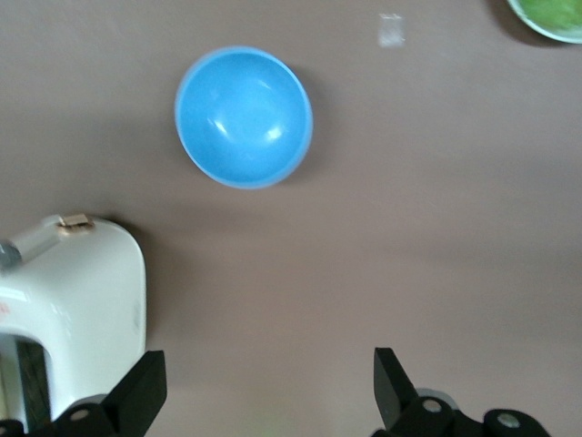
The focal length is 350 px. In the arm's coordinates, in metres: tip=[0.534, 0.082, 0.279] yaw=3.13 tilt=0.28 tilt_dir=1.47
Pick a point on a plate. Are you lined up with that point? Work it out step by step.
Plate: at (550, 15)
Spot straight below the gripper: (290, 188)
Error right in the image ~ 0.255 m
Error up in the image ~ 0.177 m
Image right, in the arm's axes = (cos(yaw), sin(yaw)) = (cos(3.13), sin(3.13)) = (-1.000, 0.012)
Image up, in the arm's axes = (-sin(yaw), cos(yaw)) = (-0.012, -1.000)
Move = error right * image right + error up * image up = 0.255 * (-1.000, 0.012) + 0.177 * (-0.012, -1.000) = (-0.257, -0.174) m
Goal = tip + move = (0.534, 0.082) + (-0.257, -0.174) = (0.277, -0.092) m
Length of the move = sqrt((-0.257)**2 + (-0.174)**2) = 0.310 m
Lined up (within 0.02 m)? 0.310 >= 0.02, so no
